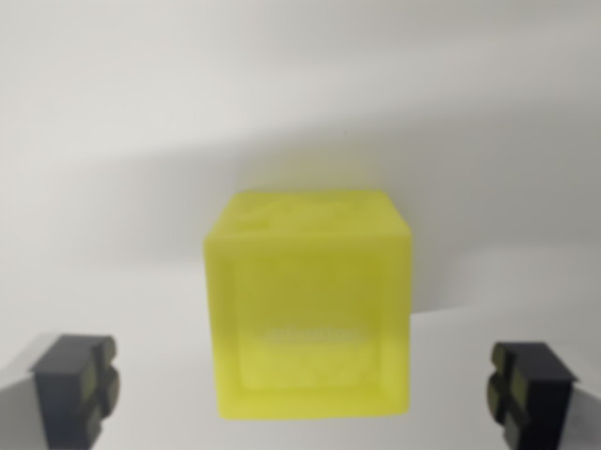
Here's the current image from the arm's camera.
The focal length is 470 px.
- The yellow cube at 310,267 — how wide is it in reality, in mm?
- 53 millimetres
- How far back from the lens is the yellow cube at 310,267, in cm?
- 12.4 centimetres
